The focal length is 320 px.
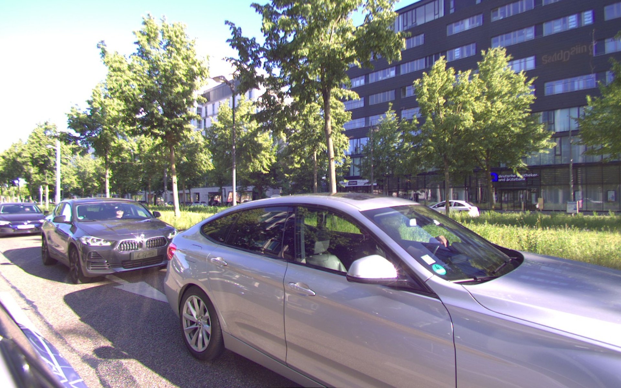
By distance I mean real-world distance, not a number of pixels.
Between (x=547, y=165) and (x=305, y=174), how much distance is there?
2755 centimetres

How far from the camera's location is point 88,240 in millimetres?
5505

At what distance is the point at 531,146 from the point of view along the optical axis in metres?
27.3

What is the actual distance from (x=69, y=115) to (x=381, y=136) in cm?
2636

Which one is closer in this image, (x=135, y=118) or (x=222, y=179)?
(x=135, y=118)

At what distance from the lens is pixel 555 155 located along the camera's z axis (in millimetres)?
35295

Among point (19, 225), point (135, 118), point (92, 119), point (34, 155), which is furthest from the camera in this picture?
point (34, 155)

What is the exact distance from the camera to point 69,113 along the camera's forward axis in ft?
70.6

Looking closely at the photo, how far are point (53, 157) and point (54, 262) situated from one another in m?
35.7

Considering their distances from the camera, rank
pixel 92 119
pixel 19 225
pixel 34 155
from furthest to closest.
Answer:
1. pixel 34 155
2. pixel 92 119
3. pixel 19 225

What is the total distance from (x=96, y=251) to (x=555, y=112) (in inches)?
1738

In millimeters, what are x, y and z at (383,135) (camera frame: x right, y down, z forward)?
(7941, -5668, 32831)

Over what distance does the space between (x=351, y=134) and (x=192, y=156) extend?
25826mm

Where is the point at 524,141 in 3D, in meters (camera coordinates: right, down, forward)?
(16.43, -3.77, 24.25)

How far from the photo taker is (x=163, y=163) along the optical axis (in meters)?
37.4

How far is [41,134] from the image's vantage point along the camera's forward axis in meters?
35.7

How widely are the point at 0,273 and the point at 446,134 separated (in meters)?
19.1

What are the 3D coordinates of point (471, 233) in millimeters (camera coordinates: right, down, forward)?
(1389, 329, 2705)

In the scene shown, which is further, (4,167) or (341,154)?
(4,167)

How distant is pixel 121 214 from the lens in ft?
24.9

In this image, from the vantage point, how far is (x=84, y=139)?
72.8ft

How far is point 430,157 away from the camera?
61.4 feet

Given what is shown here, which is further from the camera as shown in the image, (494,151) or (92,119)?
(494,151)
